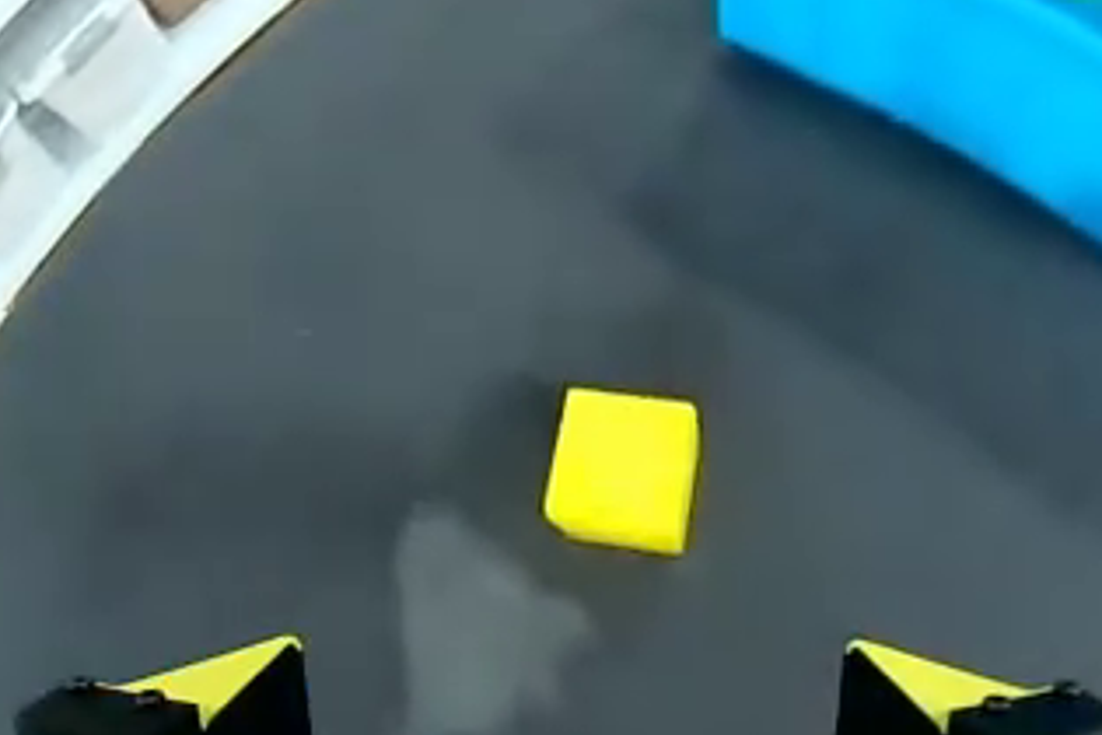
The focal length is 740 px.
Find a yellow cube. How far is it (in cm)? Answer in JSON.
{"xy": [624, 463], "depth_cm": 16.5}
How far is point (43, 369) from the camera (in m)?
0.247
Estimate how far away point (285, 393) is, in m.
0.221
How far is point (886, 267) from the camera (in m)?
0.204
